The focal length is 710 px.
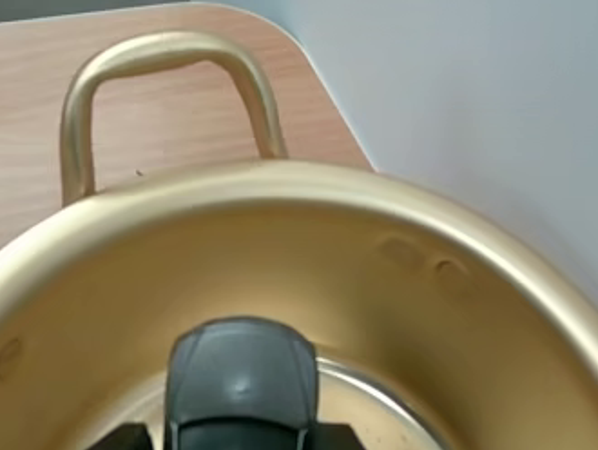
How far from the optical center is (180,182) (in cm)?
17.0

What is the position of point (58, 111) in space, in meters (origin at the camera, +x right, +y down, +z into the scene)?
(-0.093, -0.044, 0.276)

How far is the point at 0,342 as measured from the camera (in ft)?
0.491

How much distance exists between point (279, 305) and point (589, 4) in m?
0.109

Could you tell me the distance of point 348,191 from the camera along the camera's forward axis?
0.176m

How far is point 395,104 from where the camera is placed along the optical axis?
9.96 inches

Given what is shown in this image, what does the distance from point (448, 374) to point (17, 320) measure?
11.1 centimetres

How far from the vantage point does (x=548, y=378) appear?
0.546ft

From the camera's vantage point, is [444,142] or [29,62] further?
[29,62]

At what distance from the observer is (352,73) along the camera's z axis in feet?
0.918

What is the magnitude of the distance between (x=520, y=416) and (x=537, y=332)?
0.078 feet

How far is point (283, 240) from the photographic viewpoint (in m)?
0.183

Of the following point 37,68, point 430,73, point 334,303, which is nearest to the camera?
point 334,303

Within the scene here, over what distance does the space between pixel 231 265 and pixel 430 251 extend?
0.052m

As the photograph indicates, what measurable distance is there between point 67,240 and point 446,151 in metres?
0.125

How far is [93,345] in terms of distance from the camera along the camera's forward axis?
0.178 metres

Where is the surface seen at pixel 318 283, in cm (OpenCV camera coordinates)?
(0.5, 1.6, 19.4)

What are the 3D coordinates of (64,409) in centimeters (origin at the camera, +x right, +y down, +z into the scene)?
(-6.0, 4.7, 17.8)

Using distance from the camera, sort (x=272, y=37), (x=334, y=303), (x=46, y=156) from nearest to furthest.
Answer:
(x=334, y=303), (x=46, y=156), (x=272, y=37)

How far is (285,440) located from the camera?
0.103m

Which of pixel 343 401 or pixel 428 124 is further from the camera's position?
pixel 428 124

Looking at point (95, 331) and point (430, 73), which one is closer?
point (95, 331)
